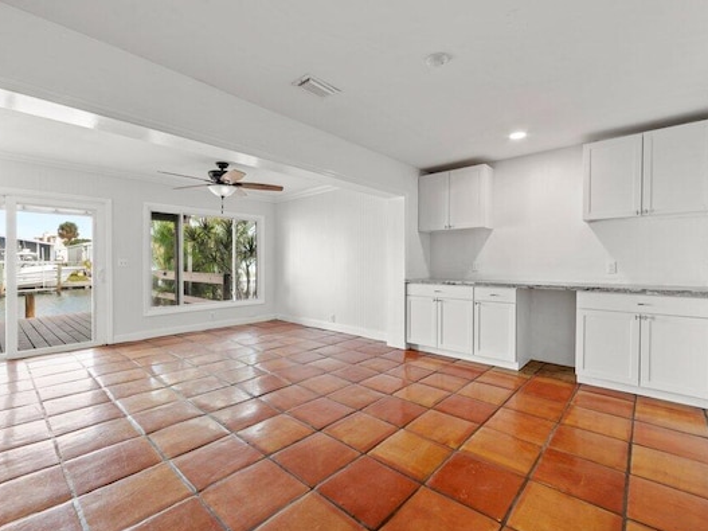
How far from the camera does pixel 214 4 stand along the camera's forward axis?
1.88 metres

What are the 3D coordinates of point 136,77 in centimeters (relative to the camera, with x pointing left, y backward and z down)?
(142, -236, -123)

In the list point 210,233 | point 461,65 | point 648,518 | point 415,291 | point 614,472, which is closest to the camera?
point 648,518

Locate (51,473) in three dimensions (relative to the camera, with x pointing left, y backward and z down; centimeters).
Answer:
(177, -214, 123)

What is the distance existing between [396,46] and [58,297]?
5.66m

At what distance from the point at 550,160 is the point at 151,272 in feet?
19.4

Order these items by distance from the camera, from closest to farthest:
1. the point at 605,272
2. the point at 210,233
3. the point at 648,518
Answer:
the point at 648,518 → the point at 605,272 → the point at 210,233

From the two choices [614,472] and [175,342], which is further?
[175,342]

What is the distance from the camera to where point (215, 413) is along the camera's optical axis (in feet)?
9.50

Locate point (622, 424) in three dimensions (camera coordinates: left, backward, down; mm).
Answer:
(-2036, -2583, 1198)

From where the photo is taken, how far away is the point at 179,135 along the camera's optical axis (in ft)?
8.37

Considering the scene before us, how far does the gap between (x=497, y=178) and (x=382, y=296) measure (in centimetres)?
233

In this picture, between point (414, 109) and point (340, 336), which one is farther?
point (340, 336)

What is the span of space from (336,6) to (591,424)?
10.7 ft

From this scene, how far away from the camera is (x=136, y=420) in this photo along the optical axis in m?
2.79

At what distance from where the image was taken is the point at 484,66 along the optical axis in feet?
7.81

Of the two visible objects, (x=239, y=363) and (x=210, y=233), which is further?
(x=210, y=233)

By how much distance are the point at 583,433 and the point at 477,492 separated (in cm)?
115

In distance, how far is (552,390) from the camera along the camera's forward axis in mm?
3255

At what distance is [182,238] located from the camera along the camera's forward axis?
242 inches

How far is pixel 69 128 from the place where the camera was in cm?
359

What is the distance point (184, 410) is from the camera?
295 cm

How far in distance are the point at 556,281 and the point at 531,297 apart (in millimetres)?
338
